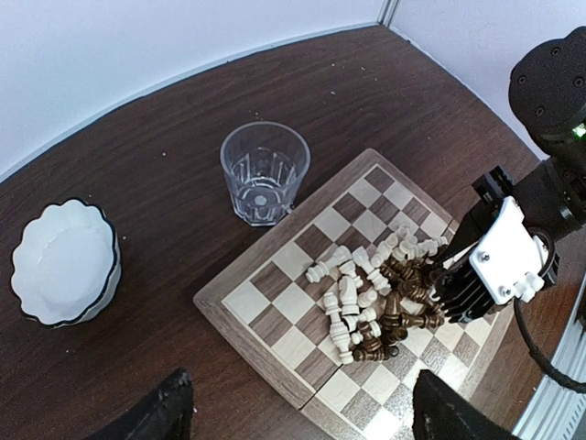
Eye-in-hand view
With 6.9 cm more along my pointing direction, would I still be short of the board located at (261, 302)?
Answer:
Yes
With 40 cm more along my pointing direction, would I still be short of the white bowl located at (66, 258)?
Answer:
No
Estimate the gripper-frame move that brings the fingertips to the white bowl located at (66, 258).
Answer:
Left by 26.8 cm / down by 5.9 cm / forward by 17.4 cm
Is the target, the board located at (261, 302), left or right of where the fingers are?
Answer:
Left
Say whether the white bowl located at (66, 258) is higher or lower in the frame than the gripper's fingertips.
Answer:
Higher
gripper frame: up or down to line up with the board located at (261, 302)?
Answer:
Down
